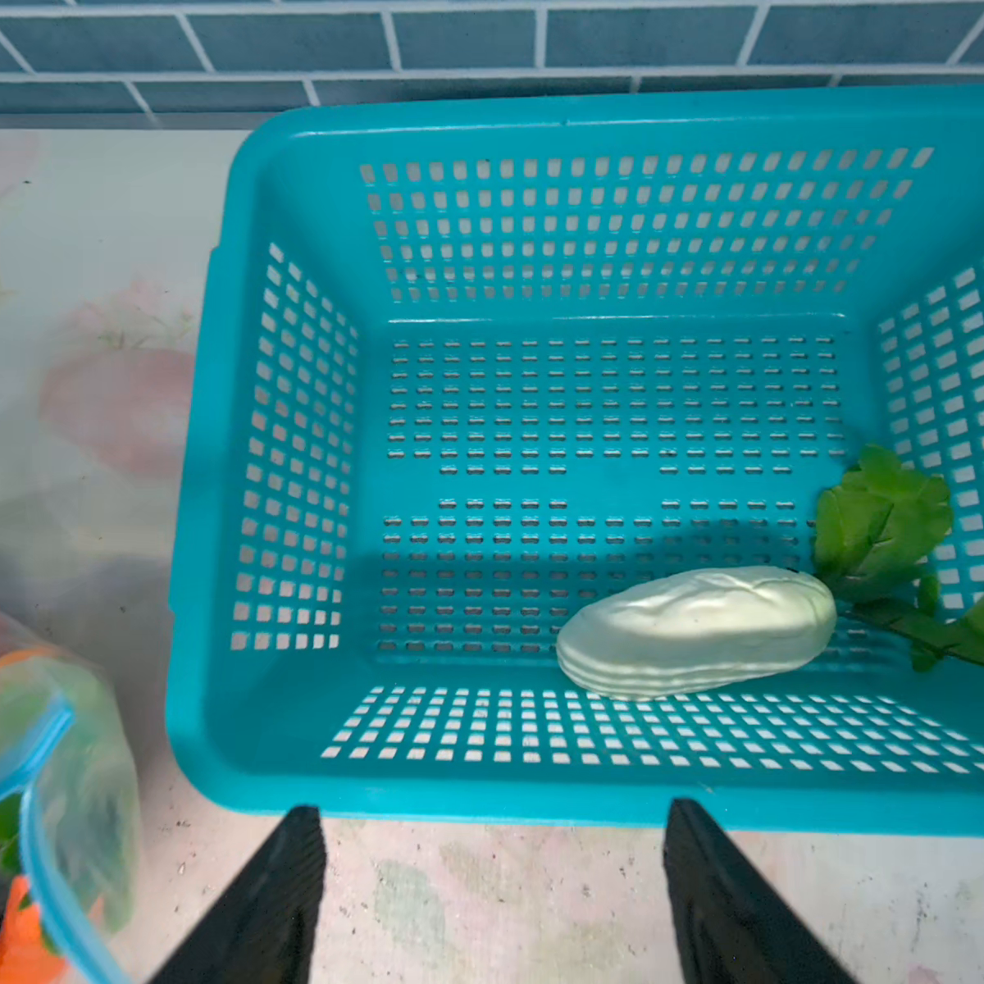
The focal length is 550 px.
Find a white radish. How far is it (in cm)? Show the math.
Location: (698, 630)
Endpoints: (558, 661), (834, 600)
Apparent size = sqrt((834 - 558)^2 + (661 - 600)^2) = 283 px
Real size: about 12.3 cm
Depth = focal length * real size / apparent size = 550 * 12.3 / 283 = 23.9 cm
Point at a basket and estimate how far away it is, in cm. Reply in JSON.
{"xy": [878, 800], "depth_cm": 17.2}
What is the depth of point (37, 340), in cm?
34.6
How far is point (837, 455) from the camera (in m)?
0.305
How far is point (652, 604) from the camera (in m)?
0.251
